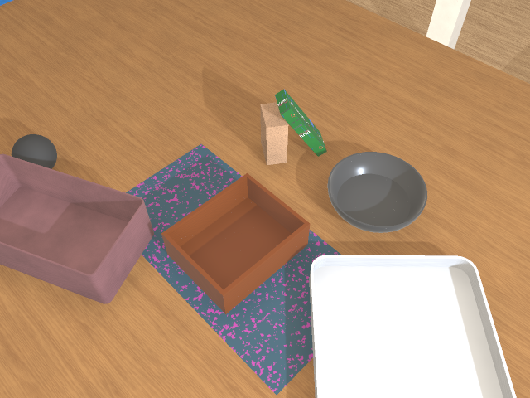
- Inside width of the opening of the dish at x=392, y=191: 14 cm
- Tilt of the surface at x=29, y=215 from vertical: 90 degrees
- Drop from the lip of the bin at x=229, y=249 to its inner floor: 5 cm
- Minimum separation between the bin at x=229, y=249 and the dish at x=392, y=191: 6 cm
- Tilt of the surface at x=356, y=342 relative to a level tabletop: 0 degrees
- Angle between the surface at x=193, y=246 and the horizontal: 0 degrees
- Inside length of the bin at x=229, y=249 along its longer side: 15 cm
